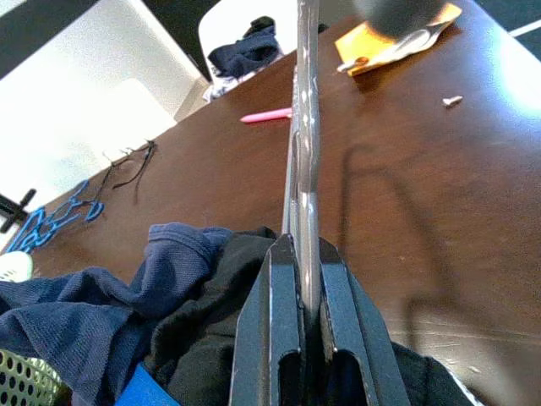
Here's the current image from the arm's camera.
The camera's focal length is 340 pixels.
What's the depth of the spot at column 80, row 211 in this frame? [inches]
The camera is 26.3 inches from the spot at column 80, row 211.
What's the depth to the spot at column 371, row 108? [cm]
It's 33.3 centimetres away.
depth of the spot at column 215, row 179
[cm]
About 42.7 centimetres from the camera.
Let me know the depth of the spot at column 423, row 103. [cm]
Close to 29.5 centimetres.
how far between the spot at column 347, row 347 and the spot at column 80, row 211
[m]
approx 0.716 metres
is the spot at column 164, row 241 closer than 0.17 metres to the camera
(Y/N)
N
